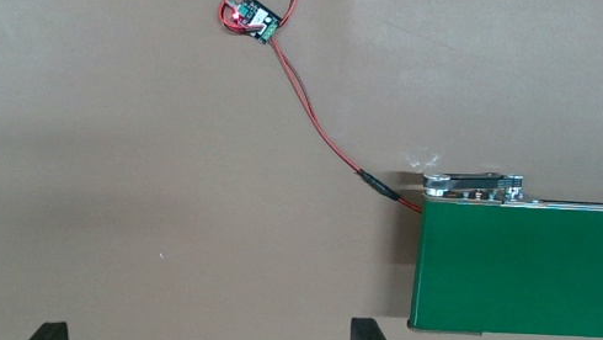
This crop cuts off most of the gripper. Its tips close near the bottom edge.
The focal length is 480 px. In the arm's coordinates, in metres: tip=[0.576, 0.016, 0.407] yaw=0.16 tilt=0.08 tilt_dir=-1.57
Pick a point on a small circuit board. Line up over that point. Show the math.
Small circuit board: at (256, 16)
Going straight down, the gripper lands at: (238, 143)
Offset right in the image: about 0.024 m
Offset up in the image: about 0.146 m
Image right, in the arm's axes = (cos(yaw), sin(yaw)) = (cos(0.16), sin(0.16)) = (0.987, 0.159)
Image up, in the arm's axes = (-sin(yaw), cos(yaw)) = (-0.159, 0.987)
Move = offset right * image right + offset up * image up = 0.024 * (0.987, 0.159) + 0.146 * (-0.159, 0.987) = (0.000, 0.148) m
Goal = tip + move = (0.576, 0.016) + (0.000, 0.148) = (0.576, 0.164) m
Distance to move = sqrt(0.000^2 + 0.148^2) = 0.148 m
Lined up already (within 0.02 m)? 0.148 >= 0.02, so no
